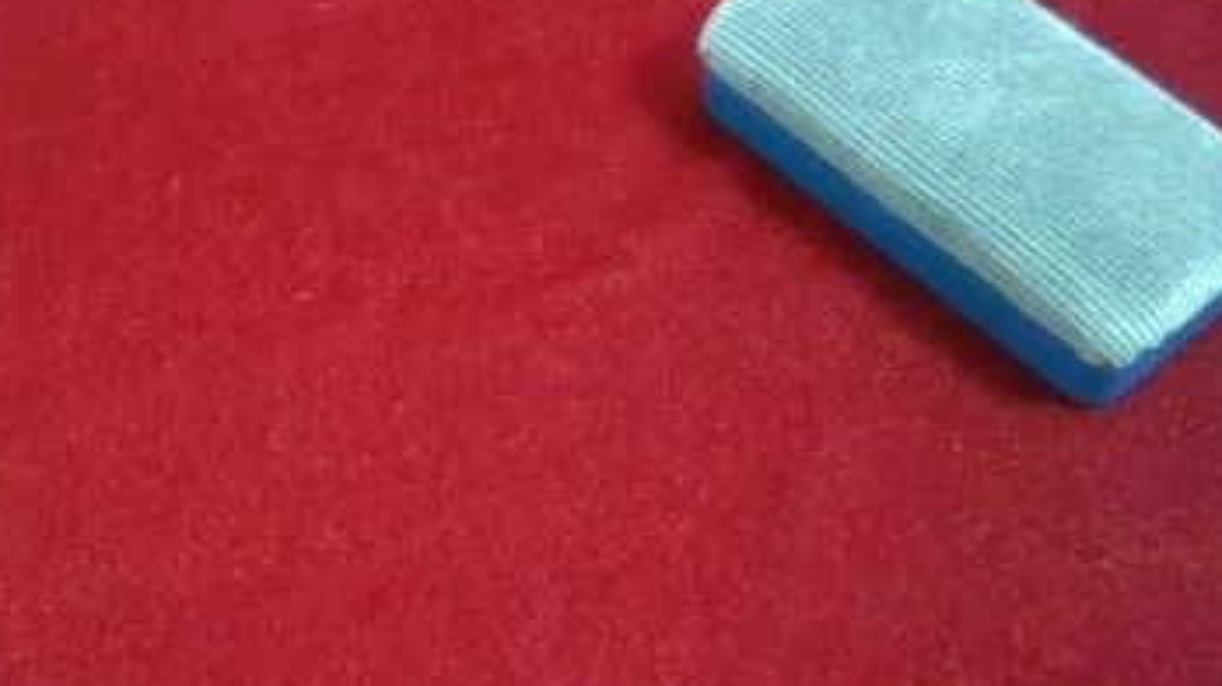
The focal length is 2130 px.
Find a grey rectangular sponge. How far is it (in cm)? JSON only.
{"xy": [992, 152], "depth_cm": 40.7}
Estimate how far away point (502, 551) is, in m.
0.403
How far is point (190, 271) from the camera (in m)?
0.445
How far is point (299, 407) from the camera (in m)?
0.425
